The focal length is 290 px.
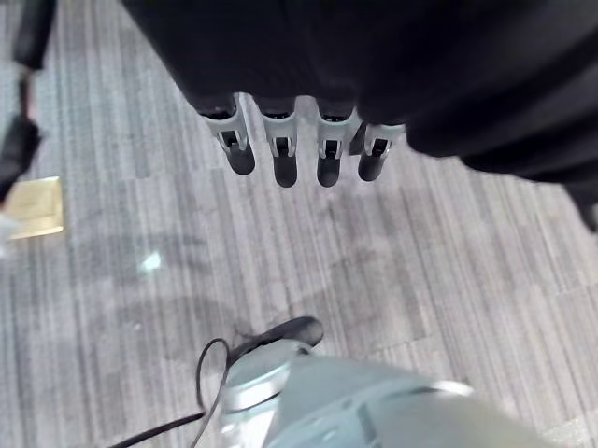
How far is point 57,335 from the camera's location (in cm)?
51.2

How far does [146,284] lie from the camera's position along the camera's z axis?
1.853ft

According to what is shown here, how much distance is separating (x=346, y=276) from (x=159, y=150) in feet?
1.586

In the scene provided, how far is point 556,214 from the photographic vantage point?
80.8cm

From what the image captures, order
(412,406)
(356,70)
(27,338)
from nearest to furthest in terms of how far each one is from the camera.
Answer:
(356,70) < (412,406) < (27,338)

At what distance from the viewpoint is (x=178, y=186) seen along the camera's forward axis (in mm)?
611

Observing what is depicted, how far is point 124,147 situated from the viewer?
23.66 inches

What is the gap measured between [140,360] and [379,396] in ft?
1.688

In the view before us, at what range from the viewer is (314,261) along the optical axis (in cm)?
64.0

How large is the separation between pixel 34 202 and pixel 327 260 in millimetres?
580

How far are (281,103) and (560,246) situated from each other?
3.224 feet

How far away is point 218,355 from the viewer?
0.559 metres

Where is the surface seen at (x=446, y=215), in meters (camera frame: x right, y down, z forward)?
(0.354, -0.066, 0.734)

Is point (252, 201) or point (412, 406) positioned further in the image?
point (252, 201)

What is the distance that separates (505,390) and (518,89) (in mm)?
821

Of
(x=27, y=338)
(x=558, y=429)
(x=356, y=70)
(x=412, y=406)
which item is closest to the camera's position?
(x=356, y=70)

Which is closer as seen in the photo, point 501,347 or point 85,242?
point 85,242

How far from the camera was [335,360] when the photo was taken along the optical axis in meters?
0.247

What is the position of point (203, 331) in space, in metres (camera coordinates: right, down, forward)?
(-0.198, 0.175, 0.564)

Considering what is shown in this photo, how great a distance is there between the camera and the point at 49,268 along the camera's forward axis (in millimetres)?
531

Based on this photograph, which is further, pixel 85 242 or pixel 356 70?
pixel 85 242

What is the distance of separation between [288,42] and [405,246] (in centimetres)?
67.8

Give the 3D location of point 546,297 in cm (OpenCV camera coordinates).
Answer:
(61.8, 14.3, 74.8)
